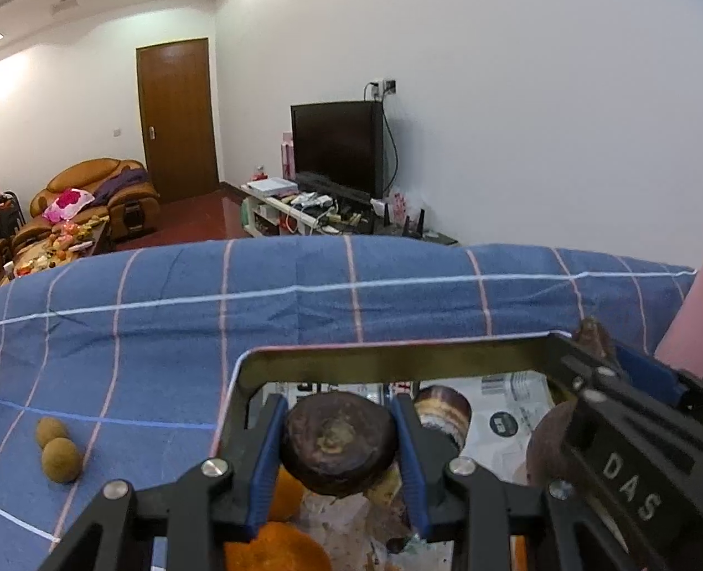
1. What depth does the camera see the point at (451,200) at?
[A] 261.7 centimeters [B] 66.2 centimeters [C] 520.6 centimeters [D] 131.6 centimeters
[D] 131.6 centimeters
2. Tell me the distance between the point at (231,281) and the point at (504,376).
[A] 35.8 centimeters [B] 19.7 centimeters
[B] 19.7 centimeters
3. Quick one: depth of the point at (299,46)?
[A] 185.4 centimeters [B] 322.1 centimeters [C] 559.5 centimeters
[A] 185.4 centimeters
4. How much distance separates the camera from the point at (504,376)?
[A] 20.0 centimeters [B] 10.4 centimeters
[A] 20.0 centimeters
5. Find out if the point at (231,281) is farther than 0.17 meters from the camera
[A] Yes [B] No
[A] Yes
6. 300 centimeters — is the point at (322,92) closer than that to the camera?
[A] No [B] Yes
[B] Yes
